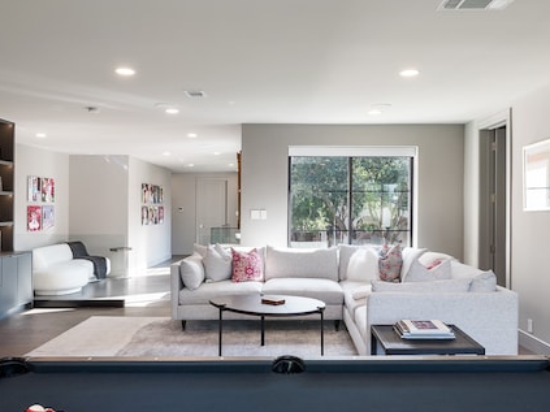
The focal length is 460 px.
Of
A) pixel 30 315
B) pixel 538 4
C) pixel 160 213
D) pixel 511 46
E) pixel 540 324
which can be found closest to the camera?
pixel 538 4

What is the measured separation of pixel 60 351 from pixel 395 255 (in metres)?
3.54

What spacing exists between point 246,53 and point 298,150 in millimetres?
2932

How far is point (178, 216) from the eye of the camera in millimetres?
13150

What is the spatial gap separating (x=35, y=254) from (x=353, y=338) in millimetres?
5064

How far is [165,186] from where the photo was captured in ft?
40.1

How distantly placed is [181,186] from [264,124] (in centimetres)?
760

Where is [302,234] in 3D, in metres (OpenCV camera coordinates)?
(0.38, 0.39, 6.27)

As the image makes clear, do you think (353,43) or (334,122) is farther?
(334,122)

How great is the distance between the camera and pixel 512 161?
4595 mm

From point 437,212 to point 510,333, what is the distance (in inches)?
120

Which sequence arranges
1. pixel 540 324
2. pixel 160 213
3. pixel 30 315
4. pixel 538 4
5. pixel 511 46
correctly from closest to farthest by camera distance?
pixel 538 4 < pixel 511 46 < pixel 540 324 < pixel 30 315 < pixel 160 213

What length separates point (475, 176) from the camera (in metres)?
5.59

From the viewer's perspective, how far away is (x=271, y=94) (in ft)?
14.5

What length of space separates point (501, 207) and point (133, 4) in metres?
4.62

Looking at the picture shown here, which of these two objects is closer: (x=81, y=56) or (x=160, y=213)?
(x=81, y=56)

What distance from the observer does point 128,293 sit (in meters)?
7.32

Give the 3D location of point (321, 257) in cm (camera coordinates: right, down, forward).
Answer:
(58, 64, 564)

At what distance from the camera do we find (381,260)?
521 cm

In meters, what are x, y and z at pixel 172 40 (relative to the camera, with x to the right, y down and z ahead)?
(-0.66, -1.06, 3.06)

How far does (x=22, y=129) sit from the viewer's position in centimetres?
648

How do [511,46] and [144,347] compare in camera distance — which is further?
[144,347]

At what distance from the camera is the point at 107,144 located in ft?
26.1
